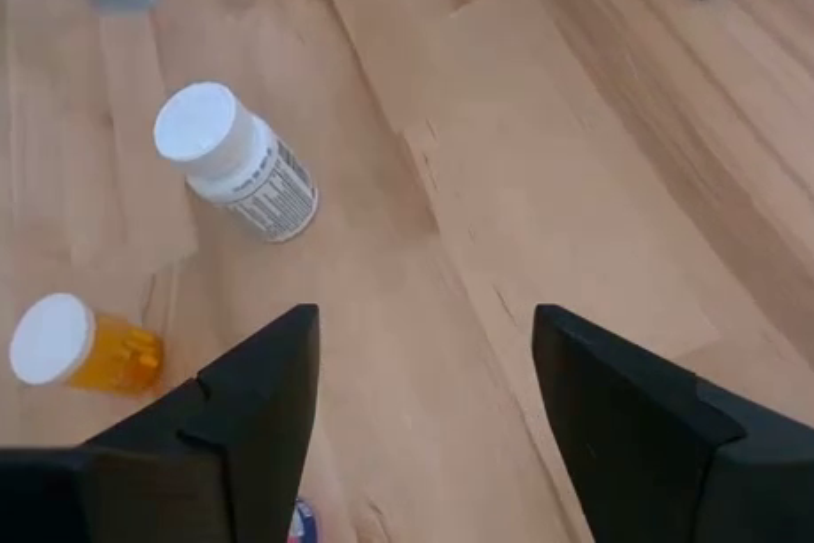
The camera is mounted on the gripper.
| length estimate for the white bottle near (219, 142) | 100 mm. |
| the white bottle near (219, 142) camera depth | 260 mm. |
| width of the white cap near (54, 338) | 45 mm. |
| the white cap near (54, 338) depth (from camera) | 279 mm. |
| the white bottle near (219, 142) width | 48 mm. |
